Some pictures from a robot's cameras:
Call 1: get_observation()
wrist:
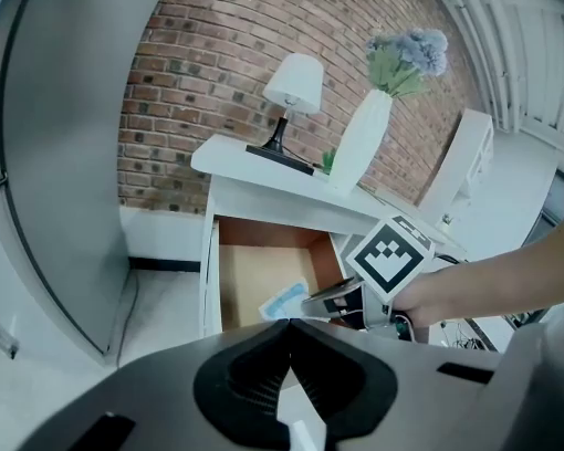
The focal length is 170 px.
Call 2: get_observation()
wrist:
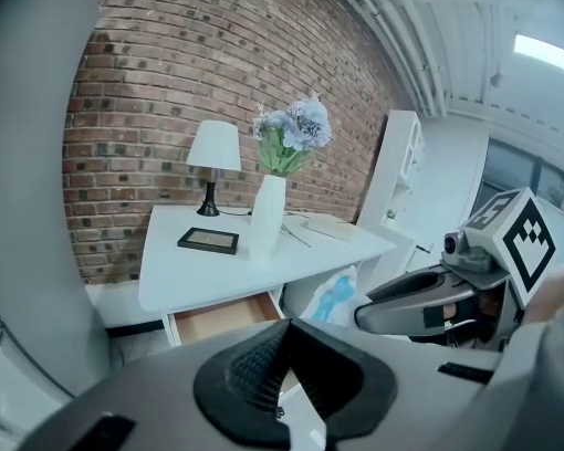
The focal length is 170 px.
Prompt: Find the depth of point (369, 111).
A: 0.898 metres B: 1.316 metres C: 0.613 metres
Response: B

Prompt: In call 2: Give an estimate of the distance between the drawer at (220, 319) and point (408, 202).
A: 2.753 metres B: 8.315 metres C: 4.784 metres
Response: A

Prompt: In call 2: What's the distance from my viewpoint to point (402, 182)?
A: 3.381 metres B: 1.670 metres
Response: B

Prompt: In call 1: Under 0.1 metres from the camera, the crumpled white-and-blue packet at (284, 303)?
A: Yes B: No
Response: B

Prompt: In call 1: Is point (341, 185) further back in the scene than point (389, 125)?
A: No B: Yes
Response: A

